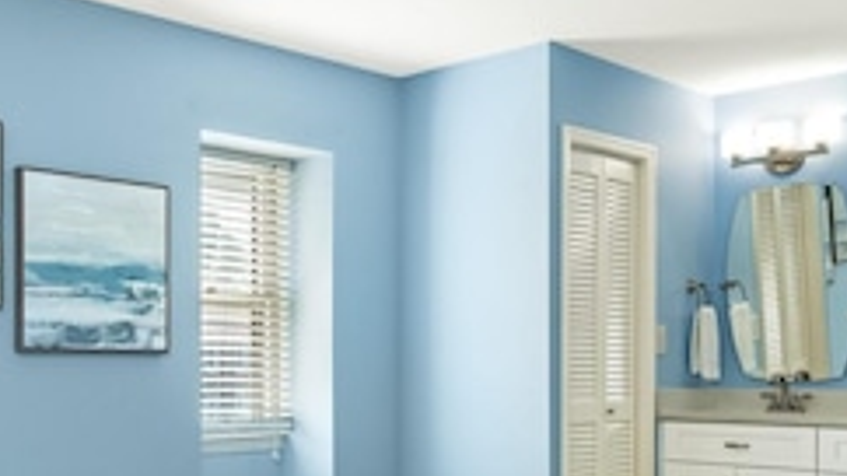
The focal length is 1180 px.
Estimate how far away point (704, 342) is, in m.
5.658
